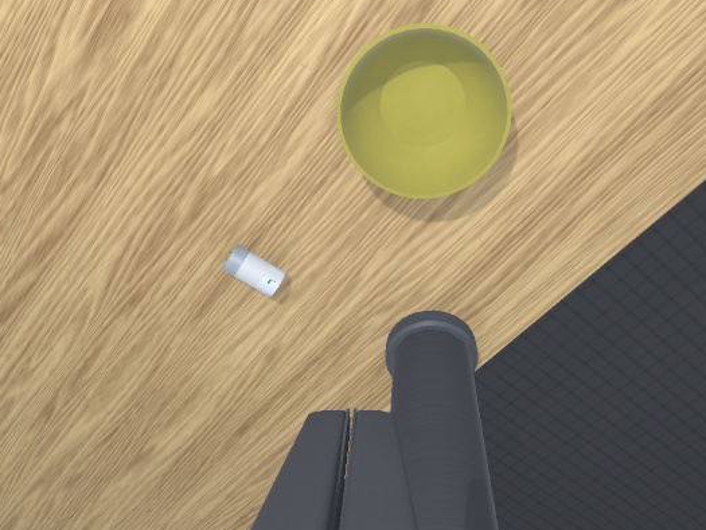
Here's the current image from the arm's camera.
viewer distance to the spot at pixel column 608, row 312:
1413 millimetres
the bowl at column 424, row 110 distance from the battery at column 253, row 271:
202 millimetres
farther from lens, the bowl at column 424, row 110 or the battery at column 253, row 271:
The battery
